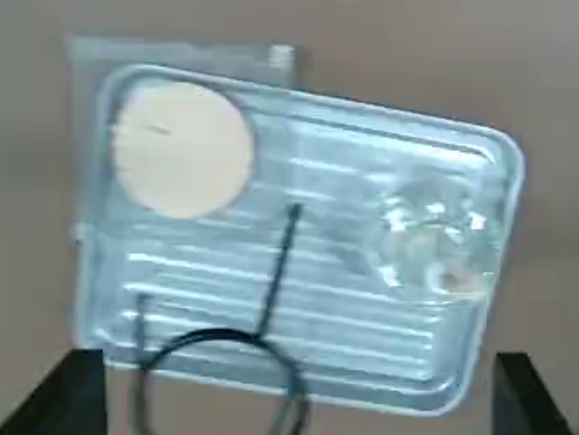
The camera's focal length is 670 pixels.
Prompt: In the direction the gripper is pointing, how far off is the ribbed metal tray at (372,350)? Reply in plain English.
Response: The approach depth from the fingertips to the ribbed metal tray at (372,350) is about 275 millimeters.

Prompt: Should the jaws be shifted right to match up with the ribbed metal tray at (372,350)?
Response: Yes.

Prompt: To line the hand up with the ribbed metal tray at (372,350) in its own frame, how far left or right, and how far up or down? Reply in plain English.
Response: The in-plane displacement from the gripper axis to the ribbed metal tray at (372,350) amounts to 26 millimeters right and 121 millimeters down.

